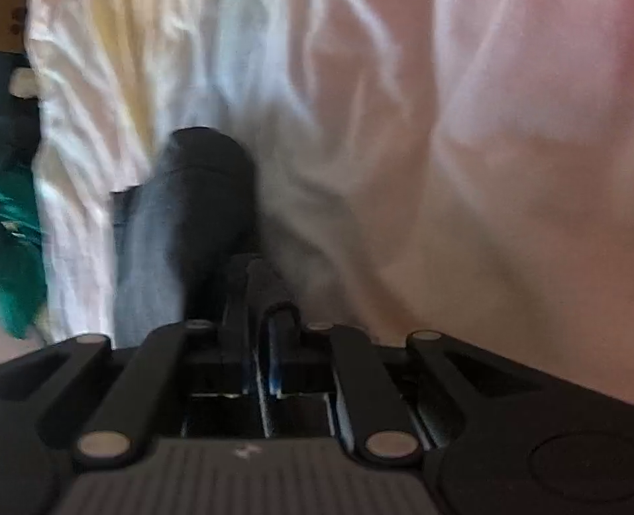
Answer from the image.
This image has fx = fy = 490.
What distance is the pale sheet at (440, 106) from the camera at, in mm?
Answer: 128
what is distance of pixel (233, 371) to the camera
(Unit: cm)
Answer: 9.4
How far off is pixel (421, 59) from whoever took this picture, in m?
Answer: 0.130
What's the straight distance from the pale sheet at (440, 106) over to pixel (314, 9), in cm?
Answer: 6.5
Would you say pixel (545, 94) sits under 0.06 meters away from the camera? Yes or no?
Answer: no
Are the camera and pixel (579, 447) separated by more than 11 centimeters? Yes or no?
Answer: no
